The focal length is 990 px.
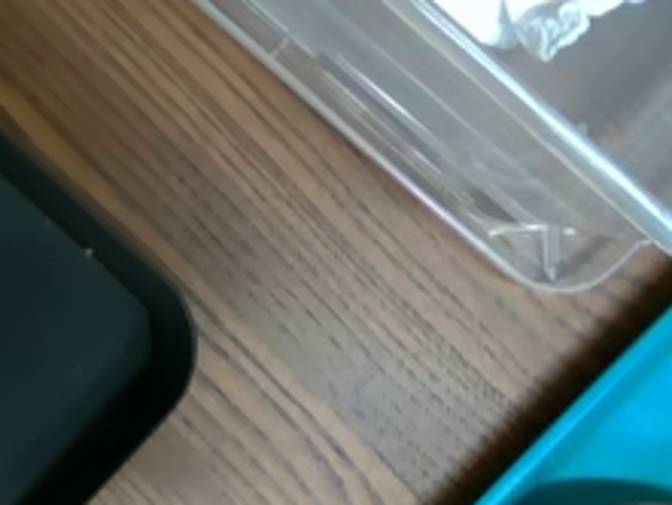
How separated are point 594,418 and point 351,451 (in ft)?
0.248

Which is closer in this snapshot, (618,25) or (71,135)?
(71,135)

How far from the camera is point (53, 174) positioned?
288 mm

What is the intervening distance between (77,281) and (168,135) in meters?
0.052

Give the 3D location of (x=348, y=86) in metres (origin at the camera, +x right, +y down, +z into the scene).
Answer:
(0.002, -0.049, 0.303)

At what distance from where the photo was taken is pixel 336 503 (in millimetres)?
306

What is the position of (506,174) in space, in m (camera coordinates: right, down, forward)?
(0.044, -0.020, 0.276)

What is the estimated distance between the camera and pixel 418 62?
0.762 ft

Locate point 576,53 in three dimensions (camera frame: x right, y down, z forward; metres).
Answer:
(0.070, -0.060, 0.319)

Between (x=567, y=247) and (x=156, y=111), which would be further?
(x=567, y=247)

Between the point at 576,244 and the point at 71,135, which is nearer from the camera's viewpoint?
the point at 71,135

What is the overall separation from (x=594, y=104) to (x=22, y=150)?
174 millimetres

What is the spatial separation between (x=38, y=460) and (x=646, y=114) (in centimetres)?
21.3

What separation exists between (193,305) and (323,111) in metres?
0.071

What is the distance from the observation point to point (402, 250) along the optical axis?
12.28 inches

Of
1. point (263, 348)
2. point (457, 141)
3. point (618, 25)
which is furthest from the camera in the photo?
point (618, 25)

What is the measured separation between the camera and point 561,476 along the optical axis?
1.046 ft

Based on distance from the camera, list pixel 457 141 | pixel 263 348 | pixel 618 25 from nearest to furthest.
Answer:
pixel 457 141
pixel 263 348
pixel 618 25

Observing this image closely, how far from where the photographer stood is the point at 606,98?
0.322m

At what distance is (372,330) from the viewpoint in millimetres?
309

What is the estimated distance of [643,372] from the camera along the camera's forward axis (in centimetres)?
32.2

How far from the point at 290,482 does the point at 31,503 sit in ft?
0.260

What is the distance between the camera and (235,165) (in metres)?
0.301
